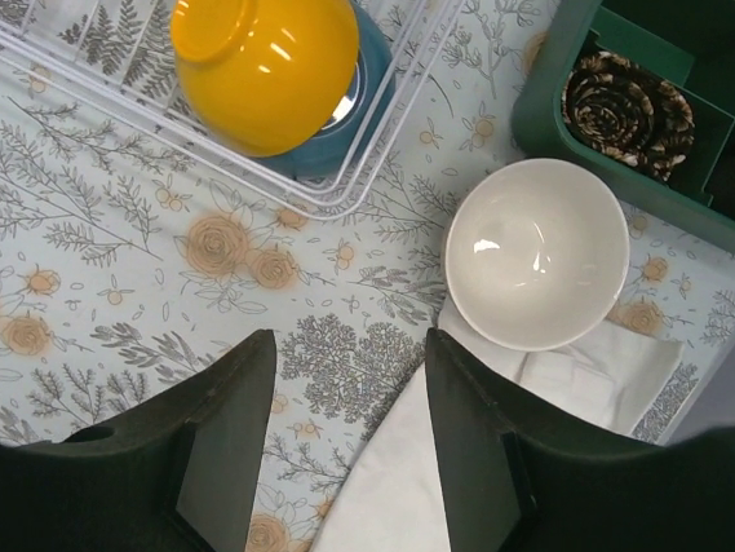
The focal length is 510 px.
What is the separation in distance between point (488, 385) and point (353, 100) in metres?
0.223

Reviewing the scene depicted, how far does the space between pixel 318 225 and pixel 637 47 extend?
0.850 feet

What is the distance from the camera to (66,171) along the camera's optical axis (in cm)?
32.4

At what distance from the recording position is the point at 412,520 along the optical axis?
379 mm

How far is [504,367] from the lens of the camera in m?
0.365

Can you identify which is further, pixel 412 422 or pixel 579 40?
pixel 412 422

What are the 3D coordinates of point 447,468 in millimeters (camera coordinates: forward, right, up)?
(116, 18, -44)

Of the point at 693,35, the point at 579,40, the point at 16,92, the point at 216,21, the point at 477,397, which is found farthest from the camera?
the point at 693,35

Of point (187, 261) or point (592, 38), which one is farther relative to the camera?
point (187, 261)

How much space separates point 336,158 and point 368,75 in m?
0.050

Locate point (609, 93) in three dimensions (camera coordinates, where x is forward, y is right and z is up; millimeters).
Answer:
(314, 149, 112)

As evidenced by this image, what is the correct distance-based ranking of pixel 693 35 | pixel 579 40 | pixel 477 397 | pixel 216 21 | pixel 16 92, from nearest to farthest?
1. pixel 477 397
2. pixel 216 21
3. pixel 579 40
4. pixel 16 92
5. pixel 693 35

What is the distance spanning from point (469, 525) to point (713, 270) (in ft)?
1.287

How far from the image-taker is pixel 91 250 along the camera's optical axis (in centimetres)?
33.3

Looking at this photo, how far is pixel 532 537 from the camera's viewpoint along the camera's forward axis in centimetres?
6.3

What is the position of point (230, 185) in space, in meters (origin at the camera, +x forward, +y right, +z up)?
(0.340, -0.093, 0.061)

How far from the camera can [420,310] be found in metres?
0.368

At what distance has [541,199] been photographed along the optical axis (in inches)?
13.45

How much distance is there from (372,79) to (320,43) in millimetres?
43

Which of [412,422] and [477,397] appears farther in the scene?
[412,422]

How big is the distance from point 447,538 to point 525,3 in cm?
39.1

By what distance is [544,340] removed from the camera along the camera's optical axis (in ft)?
1.054

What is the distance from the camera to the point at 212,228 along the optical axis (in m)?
0.341
